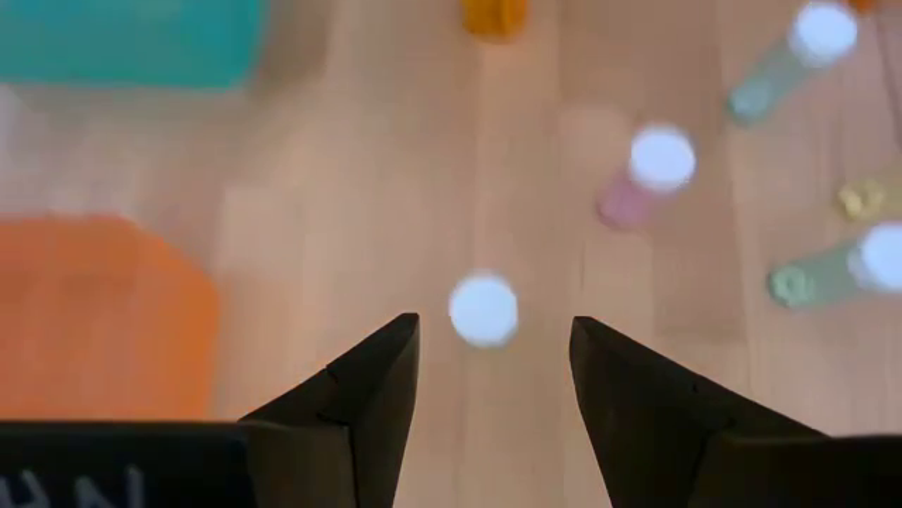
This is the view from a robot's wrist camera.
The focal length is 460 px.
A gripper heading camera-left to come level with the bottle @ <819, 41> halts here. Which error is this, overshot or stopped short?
Overshot
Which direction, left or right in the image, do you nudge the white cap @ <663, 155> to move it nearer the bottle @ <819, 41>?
Right
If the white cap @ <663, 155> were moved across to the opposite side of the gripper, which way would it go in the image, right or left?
Left
